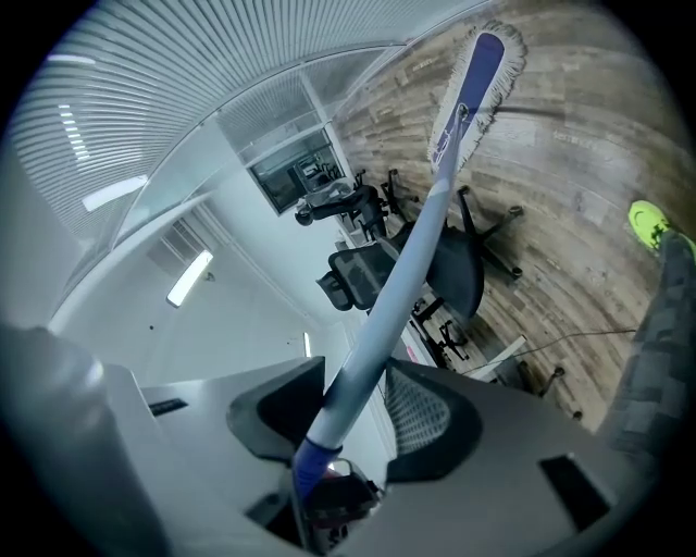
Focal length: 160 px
The distance from the camera to the surface at (214,368) comes out to 2.14 metres.
Looking at the surface at (394,220) and the surface at (446,292), what sits nearer the lens is the surface at (446,292).
The surface at (446,292) lies at a distance from the surface at (266,275) of about 4.07 metres.
The Euclidean distance from the surface at (347,277) to the surface at (394,220) measures 1.66 metres.
The straight-line distance between the surface at (214,368) and the surface at (499,314) is 3.94 metres.
From the lens, the surface at (499,314) is about 1.14 metres away.
The distance between the lens and the surface at (266,275) is 3.94 metres.
As for the surface at (347,277) and the surface at (293,135), the farther away is the surface at (293,135).
